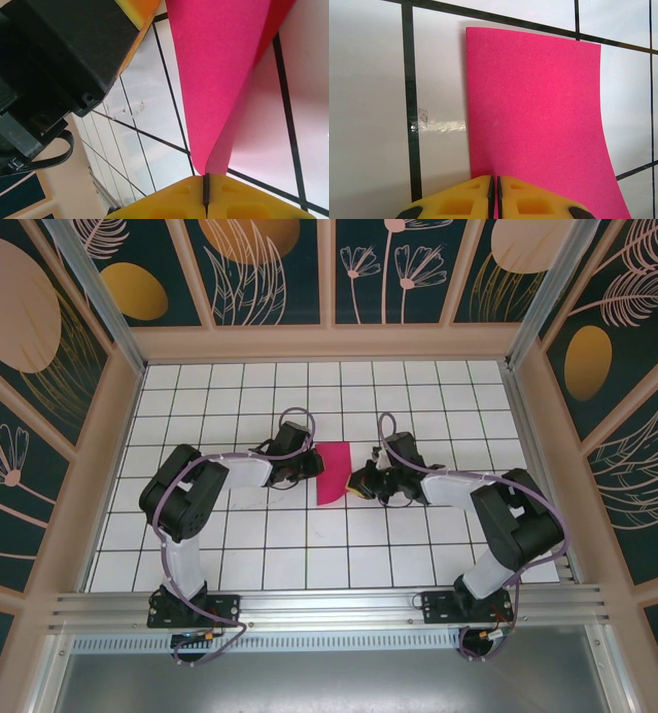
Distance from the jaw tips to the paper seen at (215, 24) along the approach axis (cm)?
6.3 centimetres or so.
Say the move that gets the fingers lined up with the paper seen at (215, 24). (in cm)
About 0.5 centimetres right and 4.2 centimetres up.
